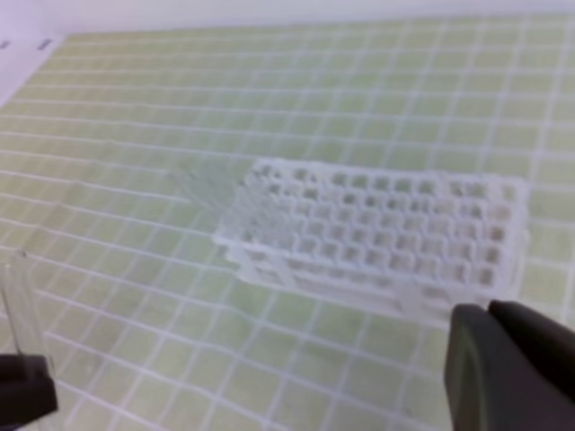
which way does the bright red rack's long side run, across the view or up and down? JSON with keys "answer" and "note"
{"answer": "roughly across the view", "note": "the rack is white, not bright red"}
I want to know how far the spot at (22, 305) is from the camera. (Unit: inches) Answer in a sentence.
The picture puts the spot at (22, 305) at a depth of 24.7 inches.
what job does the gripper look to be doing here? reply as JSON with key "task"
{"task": "probably placing or removing clear items at the rack"}
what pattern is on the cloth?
checked grid of pale lines
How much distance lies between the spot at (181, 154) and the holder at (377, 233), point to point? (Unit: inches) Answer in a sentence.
Measured in 3D, the distance from the spot at (181, 154) to the holder at (377, 233) is 13.8 inches.
